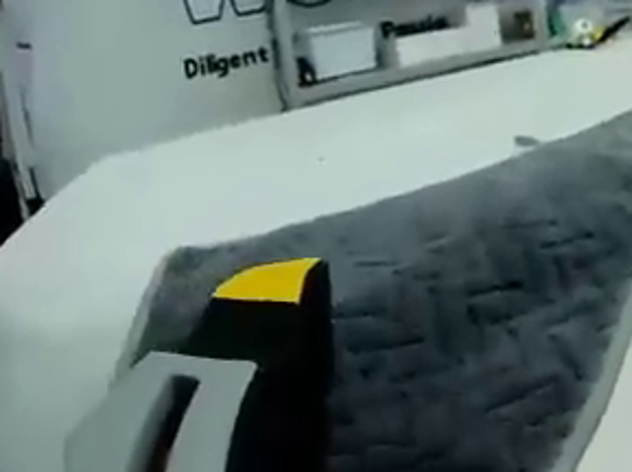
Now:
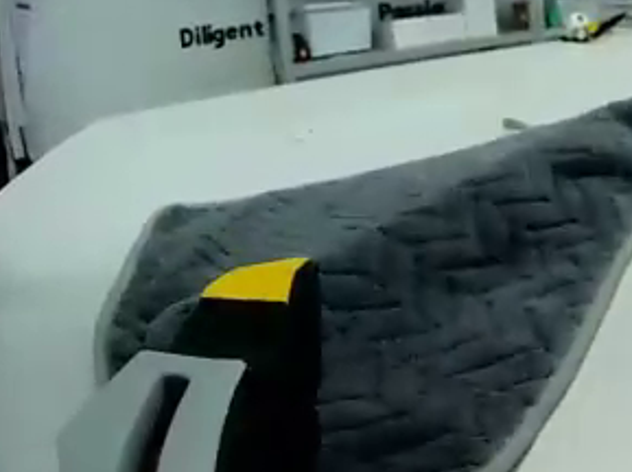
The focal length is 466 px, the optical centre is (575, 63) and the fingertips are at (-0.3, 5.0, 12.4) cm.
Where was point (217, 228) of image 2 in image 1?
[230, 270]
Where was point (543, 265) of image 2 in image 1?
[564, 288]
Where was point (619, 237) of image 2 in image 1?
out of view
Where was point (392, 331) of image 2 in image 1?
[417, 368]
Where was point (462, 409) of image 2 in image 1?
[499, 447]
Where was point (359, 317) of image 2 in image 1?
[381, 357]
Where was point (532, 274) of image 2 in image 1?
[554, 298]
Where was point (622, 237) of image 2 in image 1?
out of view
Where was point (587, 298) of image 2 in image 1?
[612, 320]
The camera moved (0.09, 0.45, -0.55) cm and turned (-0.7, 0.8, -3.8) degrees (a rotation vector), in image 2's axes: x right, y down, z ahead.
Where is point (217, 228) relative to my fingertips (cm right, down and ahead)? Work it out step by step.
Same point in image 1: (230, 270)
Lens distortion: large, but it has little effect on this depth
Without the rotation = (230, 270) rotated by (0.7, -0.8, 3.8) degrees = (209, 242)
Shift in y = 242 - 228 = 14 px
Pixels from centre = 242 - 63 = 179 px
Depth = (focal length × move down - pixels from centre × move ahead) / shift = (466 × 0.45 - 179 × (-0.55)) / 14 = (209.7 - (-98.45)) / 14 = 308.15 / 14 = 22.0 cm
Right of the camera ≈ -23.2 cm
Down from the camera ≈ 10.7 cm
Offset = (right, down, depth) - fingertips = (-23.2, 10.7, 22.0) - (-0.3, 5.0, 12.4) = (-22.9, 5.7, 9.6) cm
Is that point where the fingertips would close? no
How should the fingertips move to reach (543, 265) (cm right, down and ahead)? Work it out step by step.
Same point in image 1: (564, 288)
Lens distortion: too large to triangulate
Depth ≈ 18.8 cm
Right of the camera ≈ -1.4 cm
Down from the camera ≈ 8.8 cm
Offset = (right, down, depth) - fingertips = (-1.4, 8.8, 18.8) - (-0.3, 5.0, 12.4) = (-1.1, 3.8, 6.4) cm
Is that point where the fingertips would close? no
